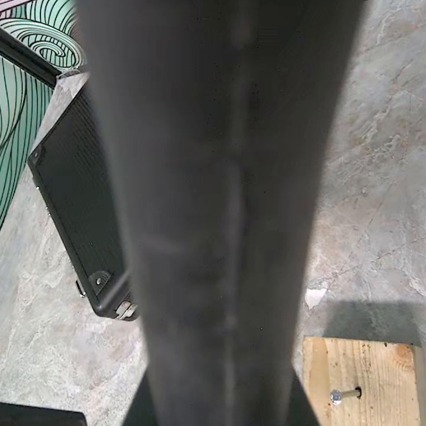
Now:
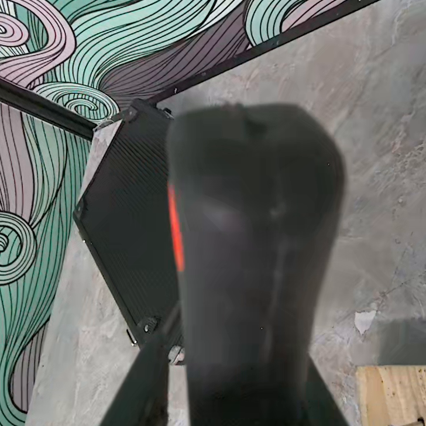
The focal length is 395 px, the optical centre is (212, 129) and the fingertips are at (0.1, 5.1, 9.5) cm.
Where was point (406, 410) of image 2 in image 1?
[346, 379]
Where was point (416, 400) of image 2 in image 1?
[356, 371]
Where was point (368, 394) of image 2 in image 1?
[313, 362]
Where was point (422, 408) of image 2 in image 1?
[360, 378]
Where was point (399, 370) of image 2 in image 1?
[344, 343]
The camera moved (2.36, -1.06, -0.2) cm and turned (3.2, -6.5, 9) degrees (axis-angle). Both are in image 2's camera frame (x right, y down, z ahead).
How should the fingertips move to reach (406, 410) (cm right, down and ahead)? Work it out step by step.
Same point in image 1: (346, 379)
Lens distortion: small, but non-square pixels can throw off triangulation
Depth ≈ 25.5 cm
Right of the camera ≈ 12.5 cm
Down from the camera ≈ 16.9 cm
From the fingertips = (right, down, depth) − fingertips = (12.5, 16.9, 25.5) − (0.1, 5.1, 9.5) = (12.4, 11.8, 16.0) cm
If I closed now, would that point be between the fingertips? no
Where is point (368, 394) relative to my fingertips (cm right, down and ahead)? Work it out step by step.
Same point in image 1: (313, 362)
Lens distortion: small, but non-square pixels can throw off triangulation
Depth ≈ 27.3 cm
Right of the camera ≈ 10.8 cm
Down from the camera ≈ 17.1 cm
From the fingertips = (right, down, depth) − fingertips = (10.8, 17.1, 27.3) − (0.1, 5.1, 9.5) = (10.7, 12.0, 17.8) cm
If I closed now, would that point be between the fingertips? no
